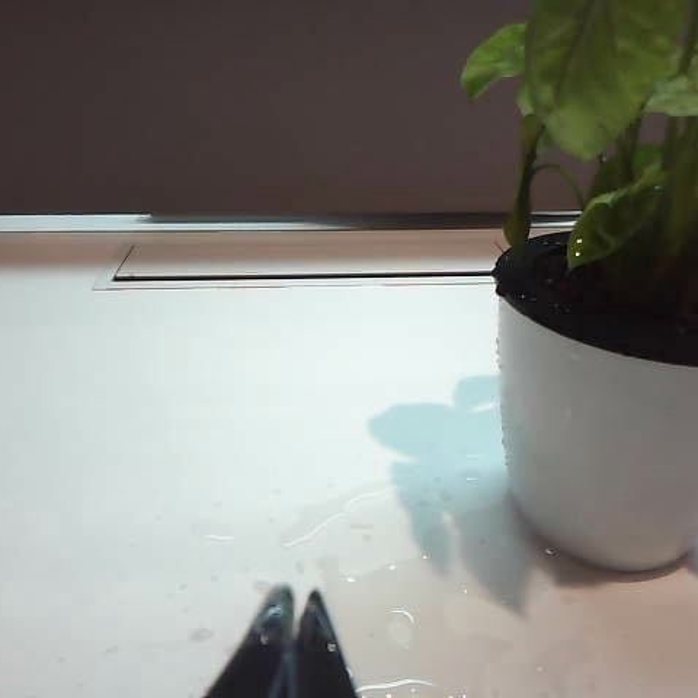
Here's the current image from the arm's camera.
From the tips of the fingers, how far forward along the approach axis is the plant, in m? Answer in a sentence.
The plant lies ahead of the gripper tips, along the gripper axis, by 0.136 m.
Shift the hand to face the plant: how much over and up or down, in m? Answer in a sentence.
To face the plant head-on, the hand should translate 0.074 m to the right and 0.059 m up.
